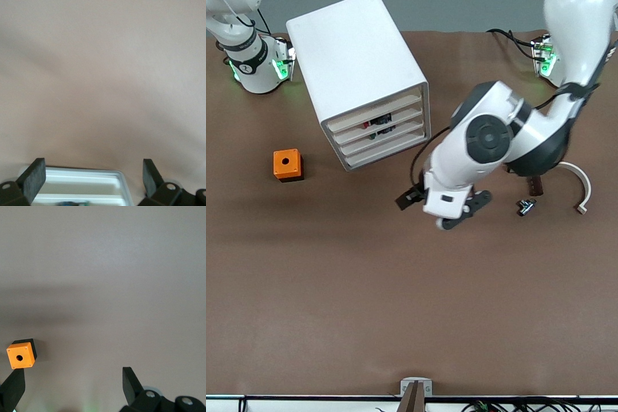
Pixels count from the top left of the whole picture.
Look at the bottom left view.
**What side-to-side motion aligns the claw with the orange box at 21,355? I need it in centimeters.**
19.6 centimeters to the left

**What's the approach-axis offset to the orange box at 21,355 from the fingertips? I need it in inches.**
14.8 inches

